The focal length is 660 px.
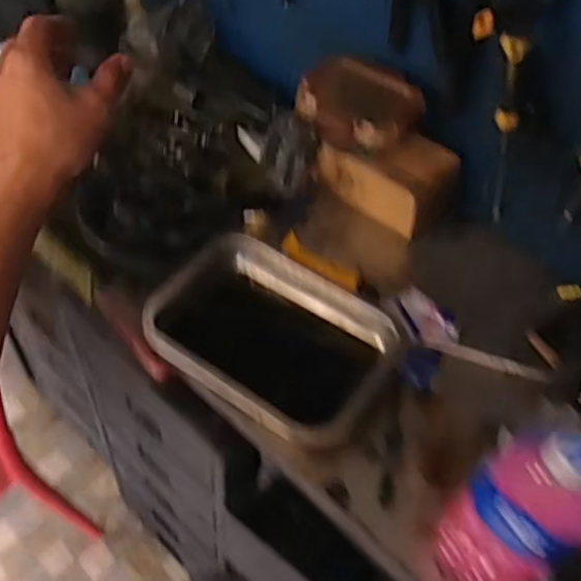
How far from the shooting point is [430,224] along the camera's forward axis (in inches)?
33.42

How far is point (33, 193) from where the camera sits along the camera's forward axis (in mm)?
425

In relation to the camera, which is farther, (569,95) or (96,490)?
(96,490)

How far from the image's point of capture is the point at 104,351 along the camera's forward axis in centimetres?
93.4

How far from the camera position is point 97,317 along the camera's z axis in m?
0.883

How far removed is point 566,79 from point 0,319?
1.905ft

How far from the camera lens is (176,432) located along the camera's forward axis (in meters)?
0.873

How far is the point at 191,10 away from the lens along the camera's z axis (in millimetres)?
1014

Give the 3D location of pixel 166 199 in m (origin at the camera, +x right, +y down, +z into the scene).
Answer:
(-0.156, -0.107, 0.824)

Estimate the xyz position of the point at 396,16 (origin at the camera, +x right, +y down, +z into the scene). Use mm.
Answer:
(114, -299, 801)

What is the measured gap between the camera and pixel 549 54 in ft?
2.299

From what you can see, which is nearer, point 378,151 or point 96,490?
point 378,151

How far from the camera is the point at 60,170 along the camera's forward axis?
447 millimetres

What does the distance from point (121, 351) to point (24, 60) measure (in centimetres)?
50.4

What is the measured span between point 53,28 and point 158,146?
1.428 ft

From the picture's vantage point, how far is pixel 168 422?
2.889ft

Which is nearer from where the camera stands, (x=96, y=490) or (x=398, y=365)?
(x=398, y=365)

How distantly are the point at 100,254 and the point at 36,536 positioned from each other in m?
0.956

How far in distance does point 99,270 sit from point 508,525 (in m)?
0.529

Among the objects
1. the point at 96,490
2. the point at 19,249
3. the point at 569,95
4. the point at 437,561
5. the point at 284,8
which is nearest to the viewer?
the point at 19,249

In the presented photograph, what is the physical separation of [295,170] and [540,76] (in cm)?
28.5

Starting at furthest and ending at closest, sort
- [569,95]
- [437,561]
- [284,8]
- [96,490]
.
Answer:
[96,490] > [284,8] > [569,95] > [437,561]

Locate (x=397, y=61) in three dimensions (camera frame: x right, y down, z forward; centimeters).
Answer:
(12.2, -26.5, 84.0)
